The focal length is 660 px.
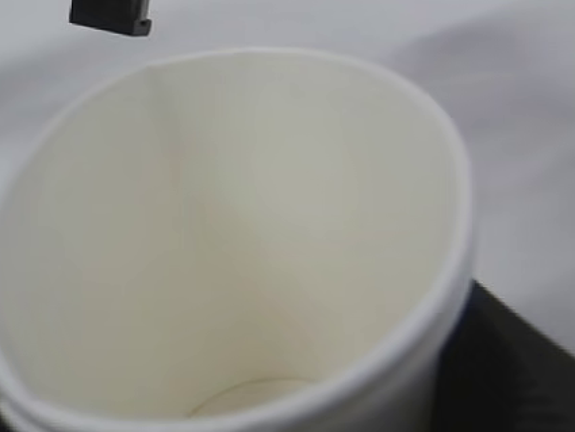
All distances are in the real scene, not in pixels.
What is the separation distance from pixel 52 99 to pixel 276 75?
311 millimetres

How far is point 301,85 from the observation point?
0.391 feet

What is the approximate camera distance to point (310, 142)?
126 millimetres

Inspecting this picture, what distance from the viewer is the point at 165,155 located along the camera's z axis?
13.0cm

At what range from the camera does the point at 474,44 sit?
14.11 inches

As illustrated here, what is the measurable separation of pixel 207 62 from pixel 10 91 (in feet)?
1.112

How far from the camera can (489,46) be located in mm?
353

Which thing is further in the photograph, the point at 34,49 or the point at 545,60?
the point at 34,49

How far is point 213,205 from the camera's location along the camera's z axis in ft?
0.463

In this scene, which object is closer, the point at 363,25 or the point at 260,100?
the point at 260,100

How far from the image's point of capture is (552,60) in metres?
0.332

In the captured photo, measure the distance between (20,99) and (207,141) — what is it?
313 millimetres

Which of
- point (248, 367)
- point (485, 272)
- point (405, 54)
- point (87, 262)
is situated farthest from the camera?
point (405, 54)

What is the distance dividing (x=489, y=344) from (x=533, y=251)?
0.157 meters

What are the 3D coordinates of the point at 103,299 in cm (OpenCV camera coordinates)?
(-3.5, 1.6, 12.5)

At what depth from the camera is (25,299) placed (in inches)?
3.75

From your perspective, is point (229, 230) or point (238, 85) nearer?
point (238, 85)

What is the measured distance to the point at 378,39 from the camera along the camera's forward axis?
0.383 m

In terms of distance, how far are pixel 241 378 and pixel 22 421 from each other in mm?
99

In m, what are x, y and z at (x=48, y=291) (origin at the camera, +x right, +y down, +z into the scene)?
(-0.037, 0.012, 0.102)

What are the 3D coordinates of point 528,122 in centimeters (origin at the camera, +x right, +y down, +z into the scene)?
(10.5, -4.1, 29.4)

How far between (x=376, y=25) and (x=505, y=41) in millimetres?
79

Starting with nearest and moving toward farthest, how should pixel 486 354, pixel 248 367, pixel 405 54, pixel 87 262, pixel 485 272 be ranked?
1. pixel 486 354
2. pixel 87 262
3. pixel 248 367
4. pixel 485 272
5. pixel 405 54
